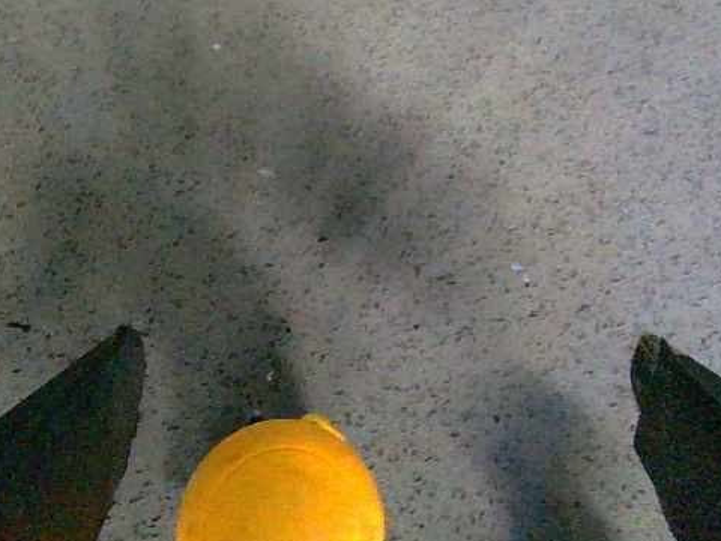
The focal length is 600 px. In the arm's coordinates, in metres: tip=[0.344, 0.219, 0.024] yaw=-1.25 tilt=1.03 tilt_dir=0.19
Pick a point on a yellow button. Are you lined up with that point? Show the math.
Yellow button: pixel (281, 498)
Spot straight below the gripper: (290, 432)
Gap right in the picture ≈ -0.014 m
Gap up in the picture ≈ -0.022 m
Picture right, in the arm's axes = (cos(yaw), sin(yaw)) = (cos(-1.25), sin(-1.25)) = (0.315, -0.949)
Picture up, in the arm's axes = (-sin(yaw), cos(yaw)) = (0.949, 0.315)
Move = gap right * picture right + gap up * picture up = -0.014 * (0.315, -0.949) + (-0.022) * (0.949, 0.315) = (-0.025, 0.006) m
Target = tip + move = (0.344, 0.219) + (-0.025, 0.006) = (0.319, 0.225) m
Distance to move = sqrt((-0.025)^2 + 0.006^2) = 0.026 m
Lined up (within 0.02 m)? 0.026 >= 0.02, so no
